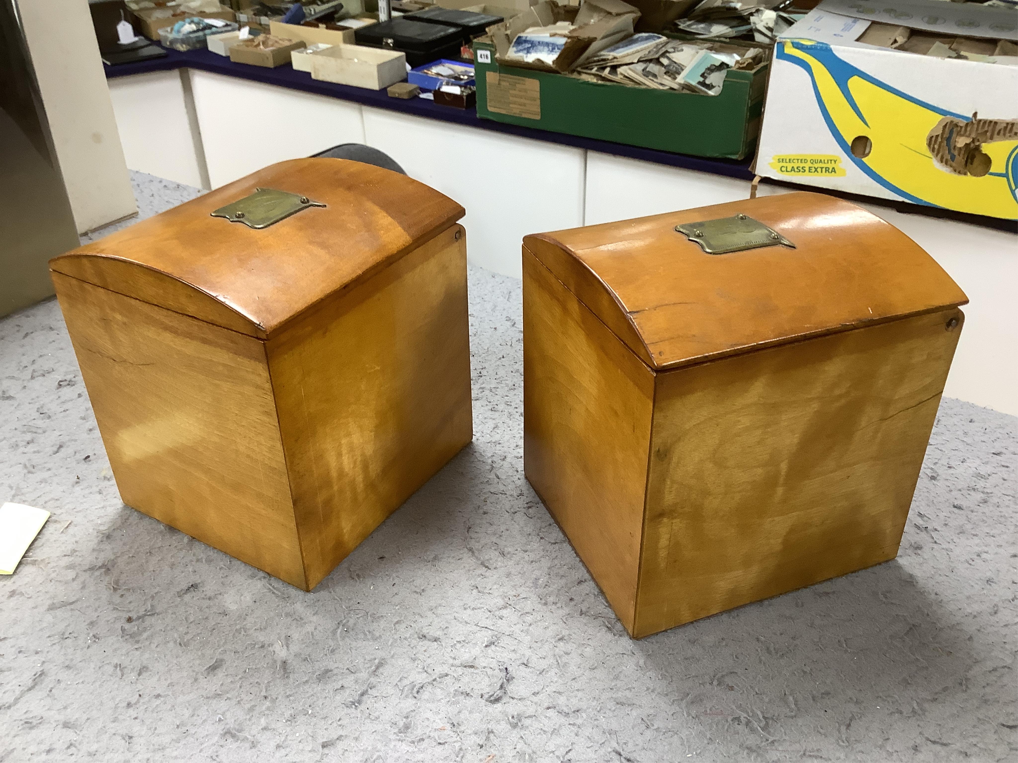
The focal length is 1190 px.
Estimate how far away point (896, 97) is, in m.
1.44
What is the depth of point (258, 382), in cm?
113.2
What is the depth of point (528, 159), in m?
1.83
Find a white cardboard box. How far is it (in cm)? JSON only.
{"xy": [359, 66], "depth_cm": 197.1}
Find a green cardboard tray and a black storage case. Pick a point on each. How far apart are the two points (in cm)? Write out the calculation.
Green cardboard tray: at (626, 109), depth ≈ 167.2 cm
Black storage case: at (412, 39), depth ≈ 206.5 cm
Difference across the image ≈ 39.5 cm
Depth difference = 206.5 − 167.2 = 39.3 cm
Total distance = √(difference across the image² + depth difference²) = √(39.5² + 39.3²) = 55.7 cm
